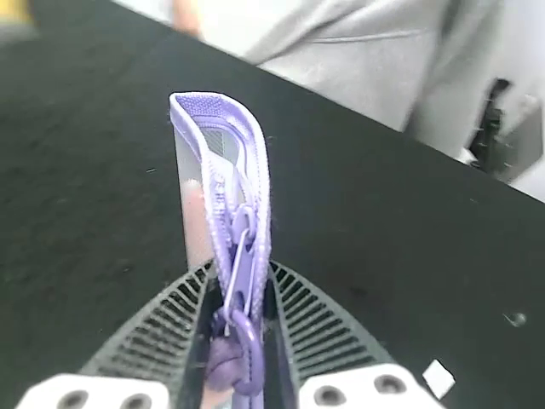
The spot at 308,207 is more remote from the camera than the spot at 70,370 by 109 millimeters.
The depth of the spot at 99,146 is 389 millimeters.
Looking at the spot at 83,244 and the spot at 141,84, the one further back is the spot at 141,84.
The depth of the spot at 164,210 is 363 millimeters.
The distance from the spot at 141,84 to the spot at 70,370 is 302 millimeters.
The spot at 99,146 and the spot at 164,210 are 99 millimeters apart.
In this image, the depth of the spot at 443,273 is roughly 378 millimeters.
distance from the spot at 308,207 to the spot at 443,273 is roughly 145 millimeters
